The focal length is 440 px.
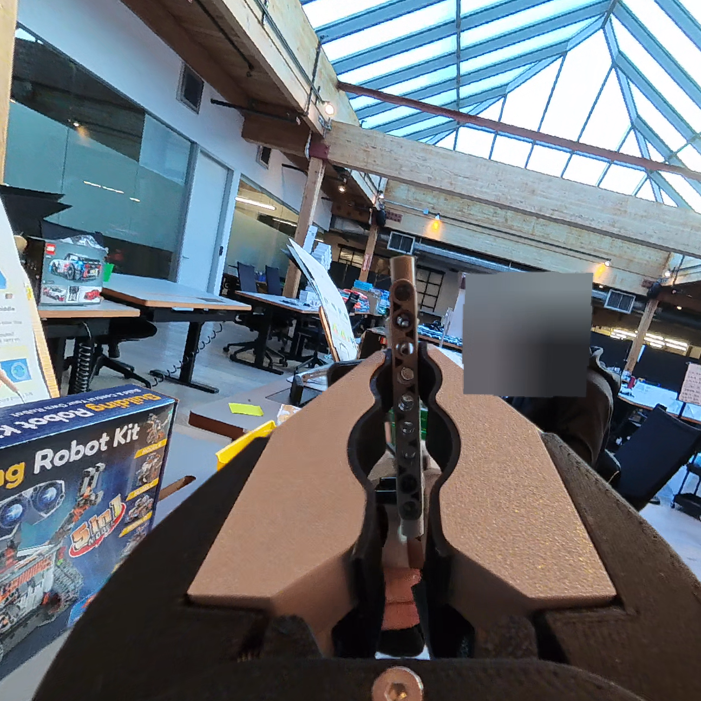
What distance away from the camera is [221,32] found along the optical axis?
18.198 ft

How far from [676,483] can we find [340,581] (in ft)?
17.218

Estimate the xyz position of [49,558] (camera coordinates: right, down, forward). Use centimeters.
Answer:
(-24.6, 17.9, 39.0)

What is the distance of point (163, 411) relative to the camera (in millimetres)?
479

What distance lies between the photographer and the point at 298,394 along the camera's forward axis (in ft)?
4.314

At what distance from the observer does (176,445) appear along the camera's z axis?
0.908 m

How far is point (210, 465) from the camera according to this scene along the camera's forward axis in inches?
33.75

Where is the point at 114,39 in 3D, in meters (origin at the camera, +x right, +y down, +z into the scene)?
(-2.240, -3.008, 5.053)

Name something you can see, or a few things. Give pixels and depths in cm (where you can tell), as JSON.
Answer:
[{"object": "blue kit box", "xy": [20, 518], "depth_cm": 35.4}, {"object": "yellow bin", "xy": [242, 443]}]

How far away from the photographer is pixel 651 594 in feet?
0.180

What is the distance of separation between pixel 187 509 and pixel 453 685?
0.055 meters

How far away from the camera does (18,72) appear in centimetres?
434.3

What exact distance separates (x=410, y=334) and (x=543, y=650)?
0.296ft

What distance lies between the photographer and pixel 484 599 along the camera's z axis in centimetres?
6.2

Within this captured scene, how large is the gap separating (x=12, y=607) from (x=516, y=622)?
18.03 inches
